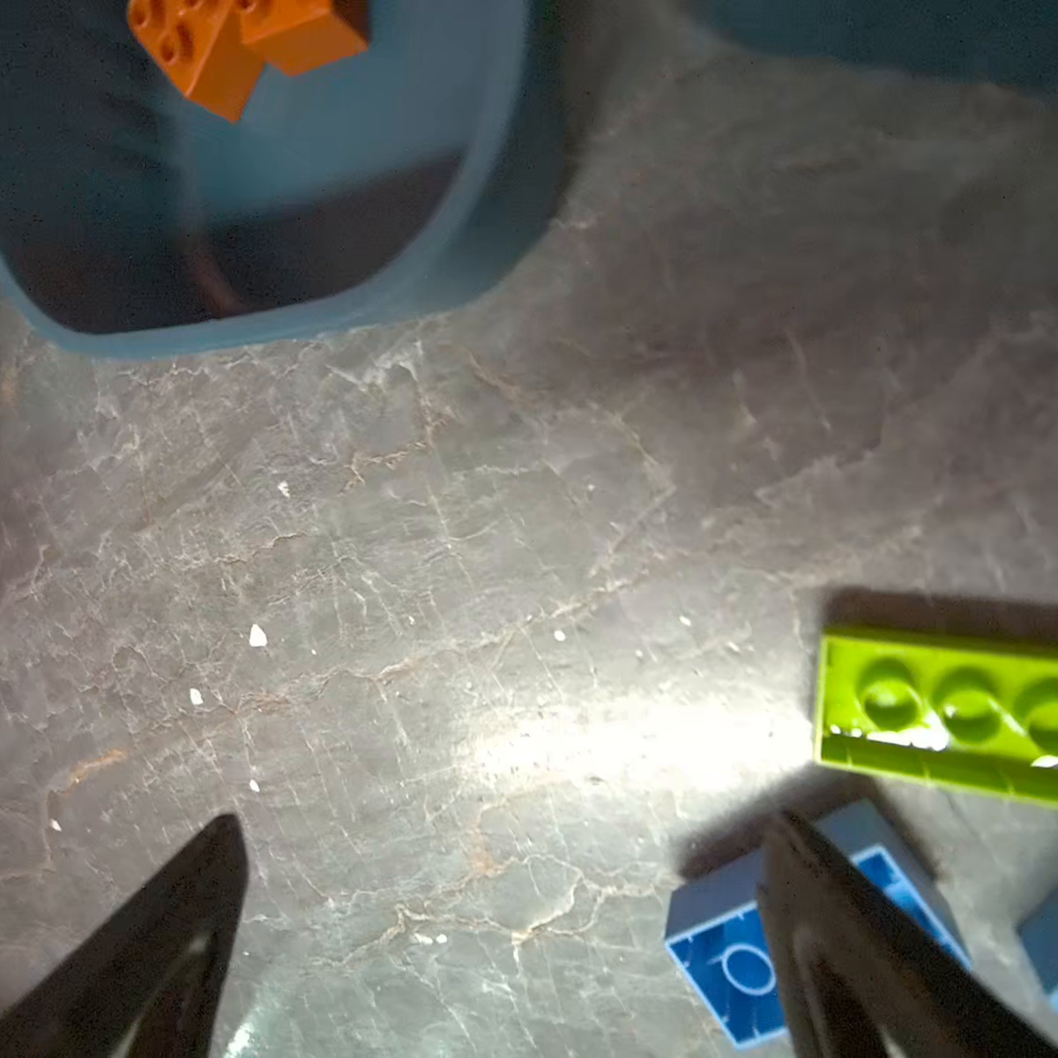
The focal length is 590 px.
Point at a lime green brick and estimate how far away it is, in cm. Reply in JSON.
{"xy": [1010, 721], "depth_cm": 13.7}
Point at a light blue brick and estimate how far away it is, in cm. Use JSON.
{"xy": [716, 942], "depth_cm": 16.1}
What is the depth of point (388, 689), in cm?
21.6
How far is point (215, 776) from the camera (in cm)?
25.9
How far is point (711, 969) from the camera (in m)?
0.162
